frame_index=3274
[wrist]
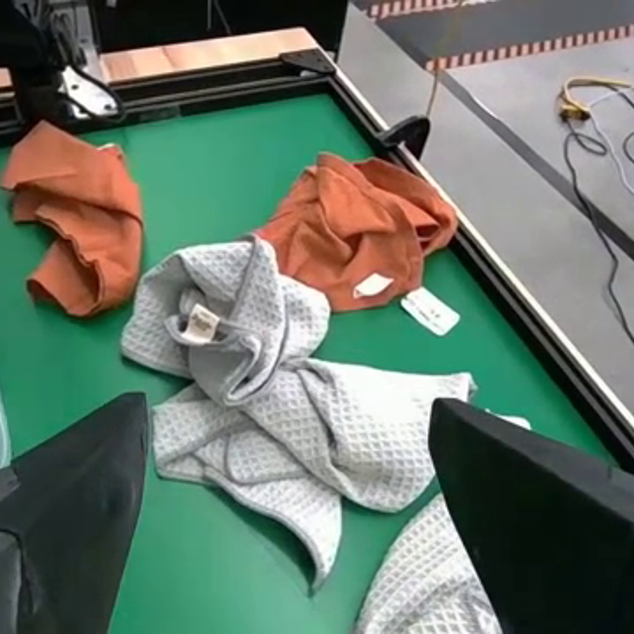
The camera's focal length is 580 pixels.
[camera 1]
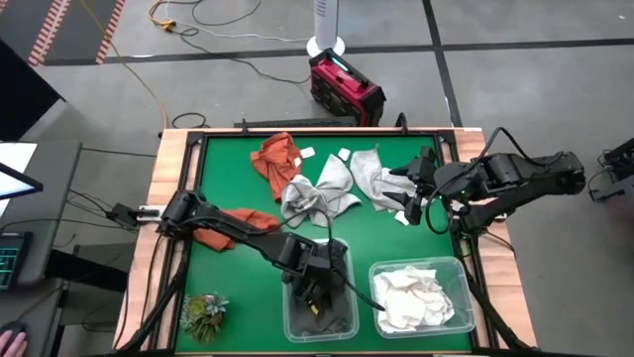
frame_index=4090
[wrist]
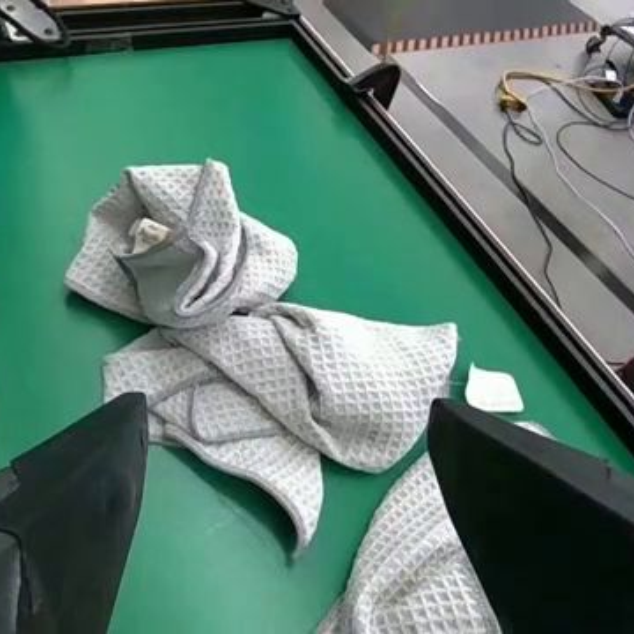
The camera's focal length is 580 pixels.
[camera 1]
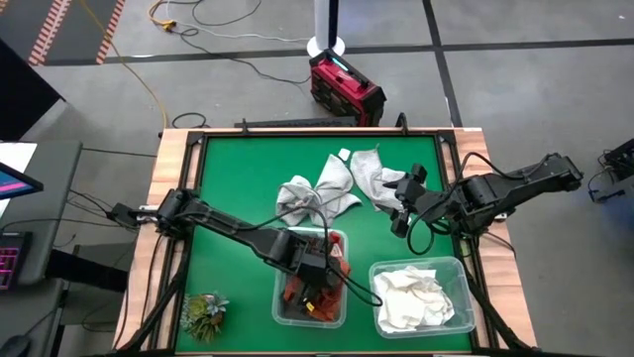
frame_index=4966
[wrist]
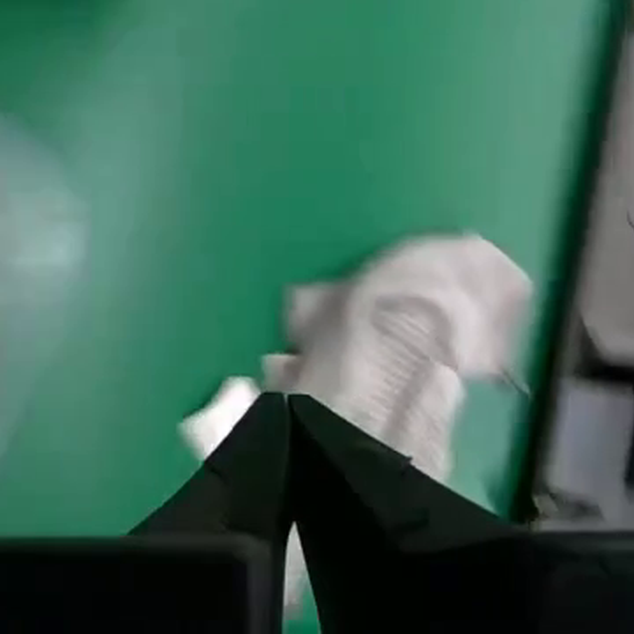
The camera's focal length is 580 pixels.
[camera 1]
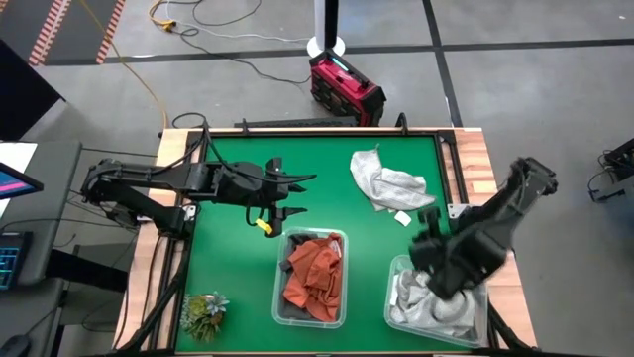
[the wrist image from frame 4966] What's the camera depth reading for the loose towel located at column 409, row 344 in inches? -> Roughly 14.8 in.
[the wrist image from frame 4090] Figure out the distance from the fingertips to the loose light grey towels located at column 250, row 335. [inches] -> Roughly 10.8 in.
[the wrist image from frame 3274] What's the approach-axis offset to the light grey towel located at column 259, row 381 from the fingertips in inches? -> Roughly 11.1 in.
